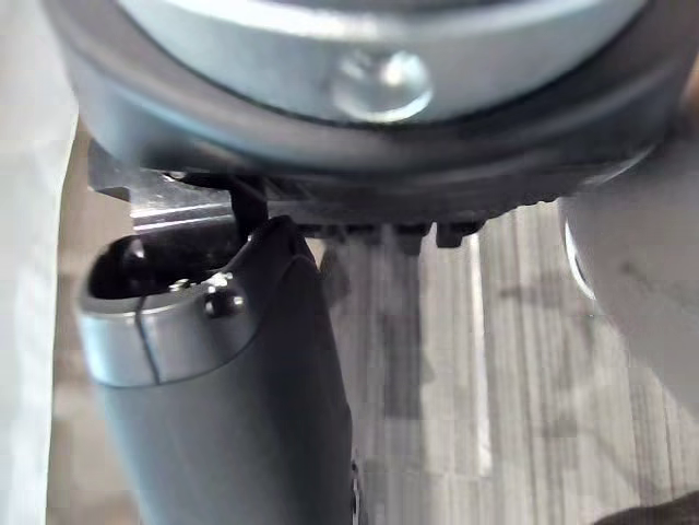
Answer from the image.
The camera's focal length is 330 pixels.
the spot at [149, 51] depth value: 4.5 cm
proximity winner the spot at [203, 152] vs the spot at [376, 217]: the spot at [203, 152]
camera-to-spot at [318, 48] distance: 4.1 cm
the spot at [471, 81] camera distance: 4.6 cm
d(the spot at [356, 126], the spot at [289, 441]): 5.6 cm
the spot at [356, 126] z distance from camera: 5.0 cm
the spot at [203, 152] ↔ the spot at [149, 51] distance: 1.4 cm
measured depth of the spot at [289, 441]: 6.1 cm
